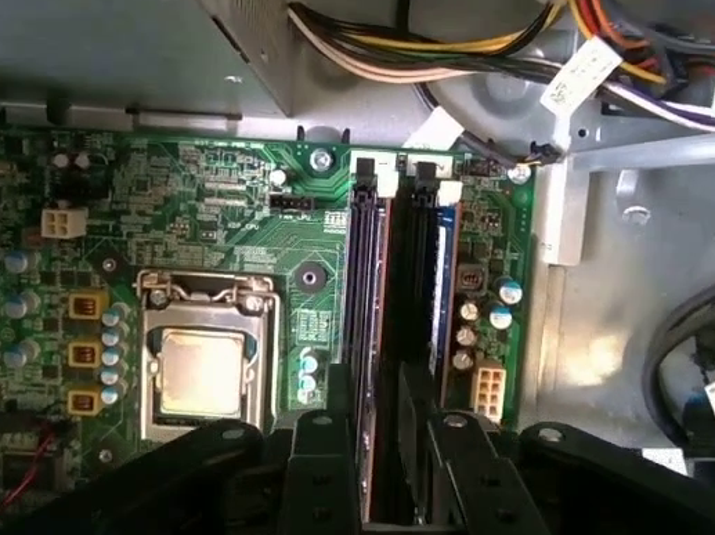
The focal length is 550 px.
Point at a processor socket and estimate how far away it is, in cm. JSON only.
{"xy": [210, 351], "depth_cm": 20.1}
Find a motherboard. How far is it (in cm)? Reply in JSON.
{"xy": [108, 292], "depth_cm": 20.4}
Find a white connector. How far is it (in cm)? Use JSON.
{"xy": [62, 224], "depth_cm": 19.0}
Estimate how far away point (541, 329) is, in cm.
21.8
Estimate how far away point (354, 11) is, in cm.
20.2
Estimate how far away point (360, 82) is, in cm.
20.6
